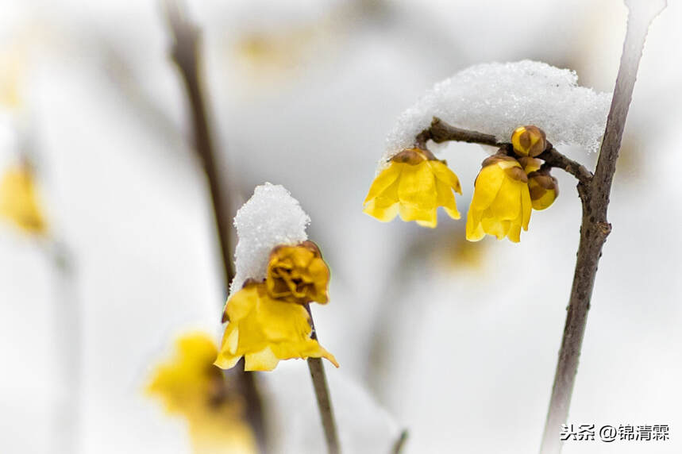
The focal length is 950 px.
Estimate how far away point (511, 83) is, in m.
0.21
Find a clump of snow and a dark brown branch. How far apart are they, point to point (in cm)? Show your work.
Clump of snow: pixel (509, 105), depth ≈ 20.6 cm
Dark brown branch: pixel (485, 139), depth ≈ 19.9 cm
Gap across the image ≈ 1.0 cm
Depth gap = 20.6 − 19.9 = 0.7 cm
Total distance = √(gap across the image² + depth gap²) = √(1.0² + 0.7²) = 1.2 cm
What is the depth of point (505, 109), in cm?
20.6
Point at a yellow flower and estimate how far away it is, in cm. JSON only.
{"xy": [266, 331], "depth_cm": 18.4}
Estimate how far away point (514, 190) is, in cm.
19.5
